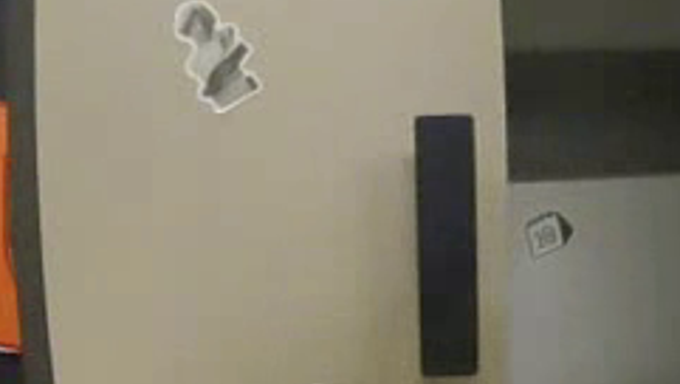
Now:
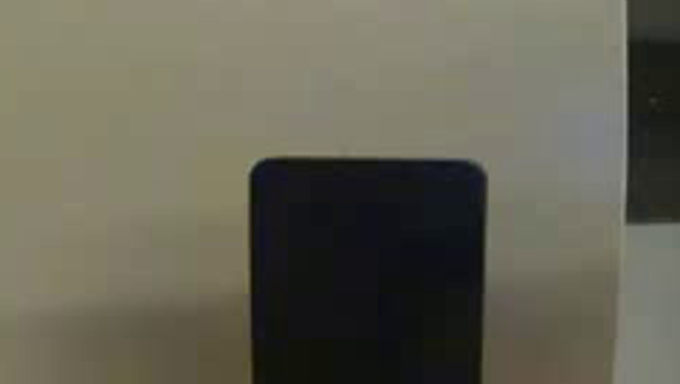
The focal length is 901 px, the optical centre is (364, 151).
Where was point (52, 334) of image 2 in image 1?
[311, 209]
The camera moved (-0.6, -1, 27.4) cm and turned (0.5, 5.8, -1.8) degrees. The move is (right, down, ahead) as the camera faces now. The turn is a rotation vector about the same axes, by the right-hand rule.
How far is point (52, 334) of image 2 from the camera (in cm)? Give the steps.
In image 1: (311, 209)
Lens distortion: too large to triangulate
Estimated depth ≈ 19.4 cm
